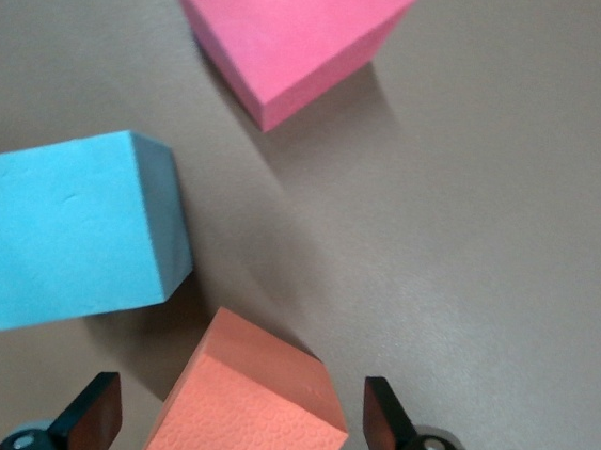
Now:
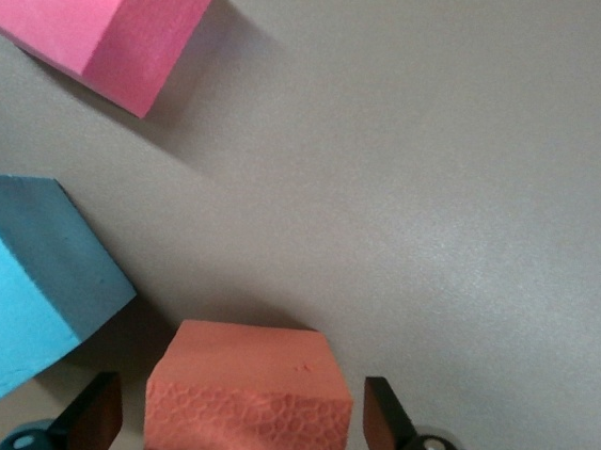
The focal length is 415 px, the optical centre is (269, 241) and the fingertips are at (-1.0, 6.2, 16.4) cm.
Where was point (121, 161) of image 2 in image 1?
[229, 158]
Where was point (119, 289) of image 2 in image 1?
[185, 262]
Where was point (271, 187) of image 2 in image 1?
[339, 233]
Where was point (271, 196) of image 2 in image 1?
[335, 240]
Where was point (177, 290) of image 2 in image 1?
[225, 280]
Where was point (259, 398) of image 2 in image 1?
[280, 404]
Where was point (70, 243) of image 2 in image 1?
[170, 211]
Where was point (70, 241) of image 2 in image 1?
[170, 209]
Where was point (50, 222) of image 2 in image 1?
[163, 188]
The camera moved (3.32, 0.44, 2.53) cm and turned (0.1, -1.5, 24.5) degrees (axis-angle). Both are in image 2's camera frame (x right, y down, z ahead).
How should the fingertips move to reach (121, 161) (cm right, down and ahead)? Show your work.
Same point in image 1: (229, 158)
Lens distortion: small
With the camera's turn undone = (229, 158) rotated by (-0.1, 1.5, -24.5) degrees = (209, 181)
Parallax in x = 209 − 121 = 88 px
Pixels from centre = 209 − 269 = -60 px
Depth = (focal length × move right − pixels from centre × move ahead) ÷ parallax = (415 × 3.32 − (-60) × 2.53) ÷ 88 = (1377.8 − (-151.8)) ÷ 88 = 1529.6 ÷ 88 = 17.4 cm
Right of the camera = (x − centre x) × depth ÷ focal length = (121 − 269) × 17.4 ÷ 415 = -6.2 cm
Down from the camera = (y − centre y) × depth ÷ focal length = (161 − 241) × 17.4 ÷ 415 = -3.4 cm
From the fingertips = (right, down, depth) − fingertips = (-6.2, -3.4, 17.4) − (-1.0, 6.2, 16.4) = (-5.2, -9.6, 1.0) cm
Between the fingers? no
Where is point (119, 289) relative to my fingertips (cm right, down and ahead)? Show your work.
Same point in image 1: (185, 262)
Lens distortion: small
With the camera's turn undone = (185, 262) rotated by (-0.1, 1.5, -24.5) degrees = (212, 293)
Parallax in x = 212 − 119 = 93 px
Pixels from centre = 212 − 269 = -57 px
Depth = (focal length × move right − pixels from centre × move ahead) ÷ parallax = (415 × 3.32 − (-57) × 2.53) ÷ 93 = (1377.8 − (-144.21)) ÷ 93 = 1522.01 ÷ 93 = 16.4 cm
Right of the camera = (x − centre x) × depth ÷ focal length = (119 − 269) × 16.4 ÷ 415 = -5.9 cm
Down from the camera = (y − centre y) × depth ÷ focal length = (289 − 241) × 16.4 ÷ 415 = 1.9 cm
From the fingertips = (right, down, depth) − fingertips = (-5.9, 1.9, 16.4) − (-1.0, 6.2, 16.4) = (-4.9, -4.3, 0.0) cm
Between the fingers? no
